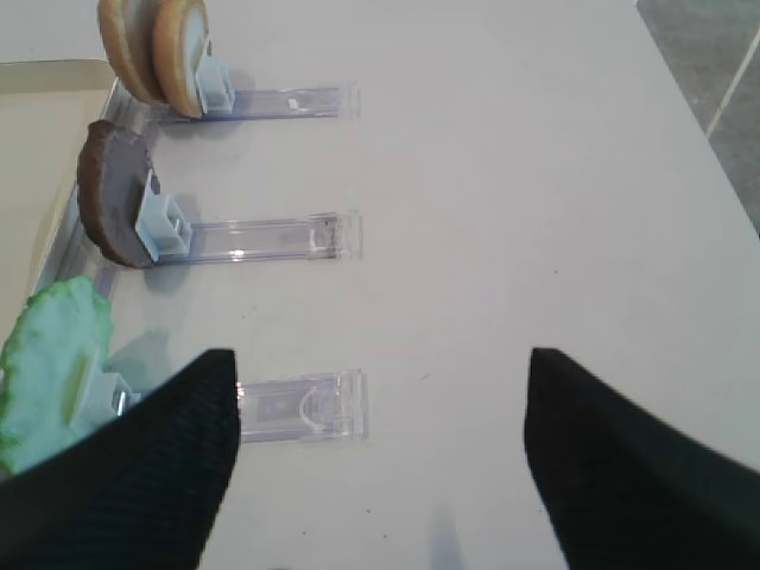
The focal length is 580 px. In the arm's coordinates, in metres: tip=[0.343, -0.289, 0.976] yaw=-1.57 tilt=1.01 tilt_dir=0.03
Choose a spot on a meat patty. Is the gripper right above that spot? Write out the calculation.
Meat patty: pixel (113, 196)
Going straight down, the gripper lands at: (397, 565)
Offset right in the picture ≈ -0.163 m
Offset up in the picture ≈ 0.182 m
Picture right, in the arm's axes = (cos(yaw), sin(yaw)) = (cos(-1.57), sin(-1.57)) = (0.001, -1.000)
Picture up, in the arm's axes = (-sin(yaw), cos(yaw)) = (1.000, 0.001)
Move = offset right × picture right + offset up × picture up = -0.163 × (0.001, -1.000) + 0.182 × (1.000, 0.001) = (0.182, 0.163) m
New position = tip + move = (0.343, -0.289) + (0.182, 0.163) = (0.525, -0.126) m
Distance to move = √(0.182² + 0.163²) = 0.244 m
Lined up (within 0.02 m)? 0.244 ≥ 0.02, so no
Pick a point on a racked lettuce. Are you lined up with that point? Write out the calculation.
Racked lettuce: pixel (54, 369)
Going straight down, the gripper lands at: (397, 565)
Offset right in the picture ≈ -0.158 m
Offset up in the picture ≈ 0.070 m
Picture right, in the arm's axes = (cos(yaw), sin(yaw)) = (cos(-1.57), sin(-1.57)) = (0.001, -1.000)
Picture up, in the arm's axes = (-sin(yaw), cos(yaw)) = (1.000, 0.001)
Move = offset right × picture right + offset up × picture up = -0.158 × (0.001, -1.000) + 0.070 × (1.000, 0.001) = (0.070, 0.158) m
New position = tip + move = (0.343, -0.289) + (0.070, 0.158) = (0.413, -0.131) m
Distance to move = √(0.070² + 0.158²) = 0.173 m
Lined up (within 0.02 m)? 0.173 ≥ 0.02, so no
